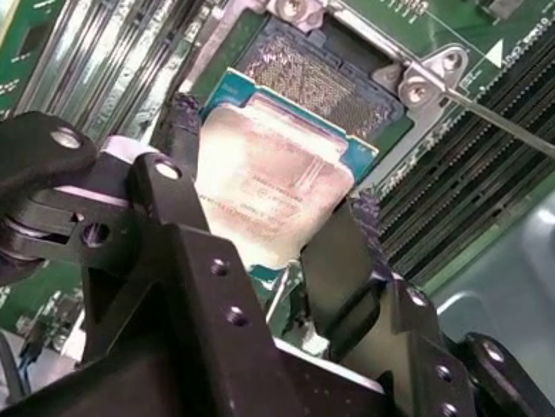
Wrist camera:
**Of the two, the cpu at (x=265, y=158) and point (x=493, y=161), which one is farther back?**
point (x=493, y=161)

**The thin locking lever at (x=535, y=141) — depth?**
approximately 140 mm

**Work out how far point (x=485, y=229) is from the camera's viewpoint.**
approximately 210 mm

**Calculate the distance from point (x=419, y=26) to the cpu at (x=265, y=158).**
approximately 65 mm

